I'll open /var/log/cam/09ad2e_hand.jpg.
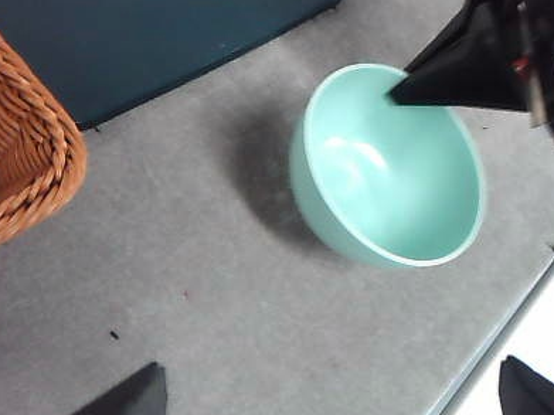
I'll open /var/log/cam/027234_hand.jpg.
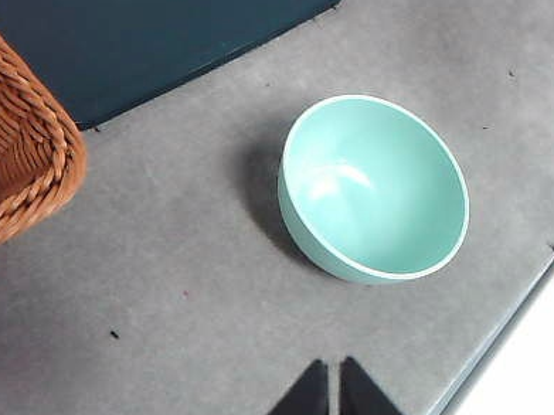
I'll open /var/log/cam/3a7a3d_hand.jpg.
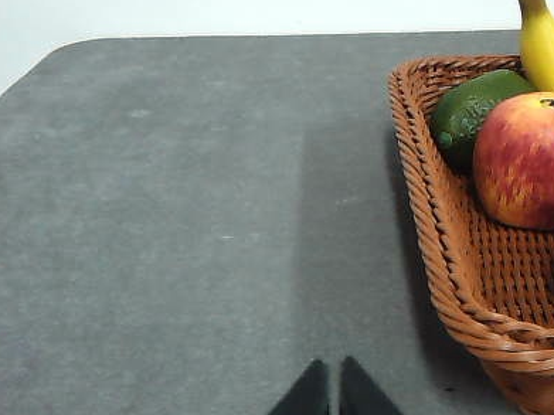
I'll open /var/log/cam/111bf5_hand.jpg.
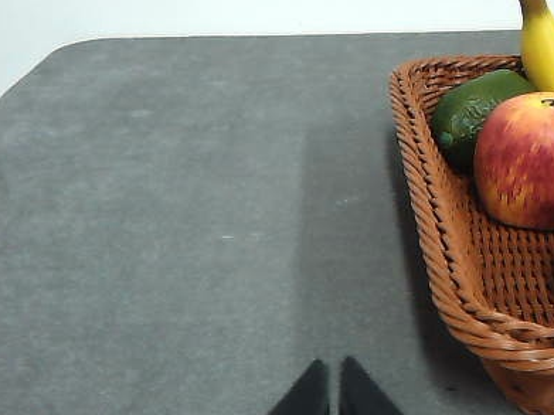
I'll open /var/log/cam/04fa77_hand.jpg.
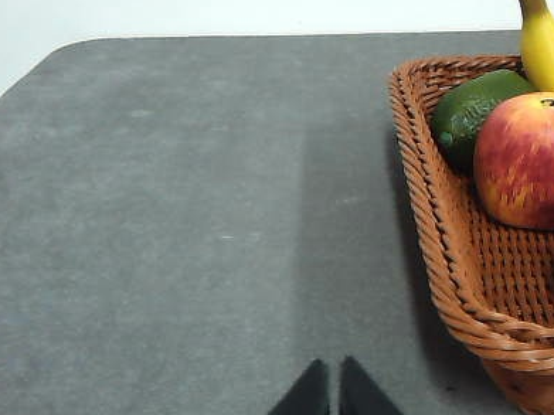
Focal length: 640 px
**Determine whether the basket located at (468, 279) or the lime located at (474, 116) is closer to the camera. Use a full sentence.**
Out of the basket located at (468, 279) and the lime located at (474, 116), closest to the camera is the basket.

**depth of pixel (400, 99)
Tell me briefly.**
Along the camera's viewing axis, pixel (400, 99) is 15.2 in out.

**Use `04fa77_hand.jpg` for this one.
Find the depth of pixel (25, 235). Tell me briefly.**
Along the camera's viewing axis, pixel (25, 235) is 15.4 in out.

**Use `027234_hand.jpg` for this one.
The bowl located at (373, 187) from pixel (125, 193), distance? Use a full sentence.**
The distance from the bowl located at (373, 187) to pixel (125, 193) is 6.3 in.

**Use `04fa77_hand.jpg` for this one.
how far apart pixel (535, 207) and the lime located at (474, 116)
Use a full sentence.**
Between pixel (535, 207) and the lime located at (474, 116), the distance is 3.0 in.

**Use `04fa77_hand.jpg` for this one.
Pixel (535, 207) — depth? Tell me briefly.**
Pixel (535, 207) lies at roughly 12.8 in from the camera.

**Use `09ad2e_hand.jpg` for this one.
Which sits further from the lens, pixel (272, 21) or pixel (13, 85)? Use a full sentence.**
Between pixel (272, 21) and pixel (13, 85), the one that lies farther from the camera is pixel (272, 21).

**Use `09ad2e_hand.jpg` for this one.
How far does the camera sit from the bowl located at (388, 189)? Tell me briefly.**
The bowl located at (388, 189) sits 16.5 in from the camera.

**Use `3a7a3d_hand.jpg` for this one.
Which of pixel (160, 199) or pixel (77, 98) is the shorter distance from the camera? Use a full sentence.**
Of pixel (160, 199) and pixel (77, 98), the shallower in depth is pixel (160, 199).

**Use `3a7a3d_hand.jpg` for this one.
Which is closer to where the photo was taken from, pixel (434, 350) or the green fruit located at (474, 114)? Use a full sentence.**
From the camera's viewpoint, the closer of pixel (434, 350) and the green fruit located at (474, 114) is pixel (434, 350).

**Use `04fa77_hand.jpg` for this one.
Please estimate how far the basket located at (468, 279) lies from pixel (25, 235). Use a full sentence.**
A straight line from the basket located at (468, 279) to pixel (25, 235) would be 10.5 in long.

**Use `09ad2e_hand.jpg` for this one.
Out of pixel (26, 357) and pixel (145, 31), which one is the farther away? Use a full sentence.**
Between pixel (26, 357) and pixel (145, 31), the more distant from the lens is pixel (145, 31).

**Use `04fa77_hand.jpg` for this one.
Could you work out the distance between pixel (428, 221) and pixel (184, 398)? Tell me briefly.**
distance from pixel (428, 221) to pixel (184, 398) is roughly 5.0 in

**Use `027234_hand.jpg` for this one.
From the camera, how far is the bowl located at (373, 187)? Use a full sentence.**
The distance between the lens and the bowl located at (373, 187) is 16.9 in.

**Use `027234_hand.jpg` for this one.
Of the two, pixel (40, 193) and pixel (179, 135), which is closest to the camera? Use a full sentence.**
When pixel (40, 193) and pixel (179, 135) are compared by distance to the camera, the closer is pixel (40, 193).

